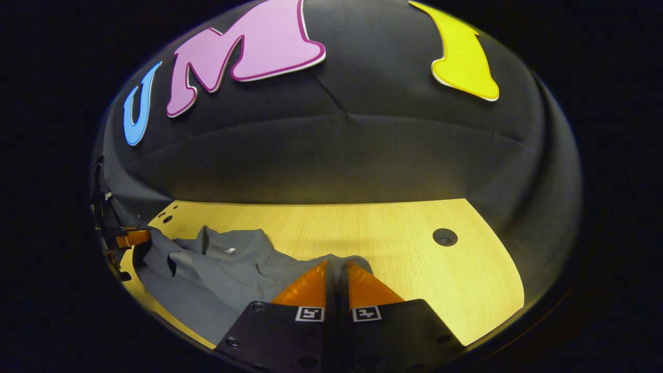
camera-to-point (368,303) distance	2.8 in
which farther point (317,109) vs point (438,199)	Point (438,199)
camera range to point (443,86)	6.6 in
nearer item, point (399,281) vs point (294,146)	Point (399,281)
